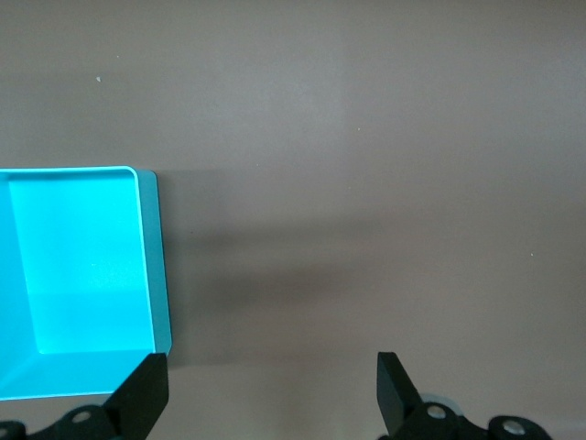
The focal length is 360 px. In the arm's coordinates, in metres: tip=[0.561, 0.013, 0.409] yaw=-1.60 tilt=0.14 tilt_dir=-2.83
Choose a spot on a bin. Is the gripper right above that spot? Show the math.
Bin: pixel (151, 265)
Spot straight below the gripper: (277, 208)
Error right in the picture ≈ -0.177 m
Error up in the picture ≈ -0.062 m
Picture right, in the arm's axes = (cos(yaw), sin(yaw)) = (cos(-1.60), sin(-1.60)) = (-0.029, -1.000)
Picture up, in the arm's axes = (-sin(yaw), cos(yaw)) = (1.000, -0.029)
Move = error right × picture right + error up × picture up = -0.177 × (-0.029, -1.000) + (-0.062) × (1.000, -0.029) = (-0.057, 0.179) m
New position = tip + move = (0.561, 0.013) + (-0.057, 0.179) = (0.504, 0.192) m
Length of the move = √((-0.057)² + 0.179²) = 0.188 m
Lined up (within 0.02 m)? 0.188 ≥ 0.02, so no
